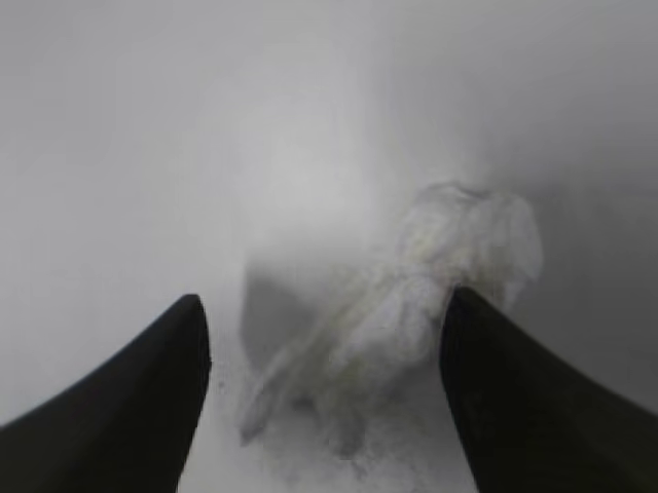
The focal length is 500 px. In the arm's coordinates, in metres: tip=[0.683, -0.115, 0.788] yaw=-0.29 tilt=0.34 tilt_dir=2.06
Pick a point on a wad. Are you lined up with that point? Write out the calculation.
Wad: pixel (411, 307)
Going straight down, the gripper lands at: (331, 324)
Error right in the picture ≈ 0.020 m
Error up in the picture ≈ 0.007 m
Picture right, in the arm's axes = (cos(yaw), sin(yaw)) = (cos(-0.29), sin(-0.29)) = (0.958, -0.286)
Picture up, in the arm's axes = (-sin(yaw), cos(yaw)) = (0.286, 0.958)
Move = error right * picture right + error up * picture up = 0.020 * (0.958, -0.286) + 0.007 * (0.286, 0.958) = (0.021, 0.001) m
New position = tip + move = (0.683, -0.115) + (0.021, 0.001) = (0.704, -0.114) m
Distance to move = sqrt(0.021^2 + 0.001^2) = 0.021 m
Lined up (within 0.02 m)? 0.021 >= 0.02, so no
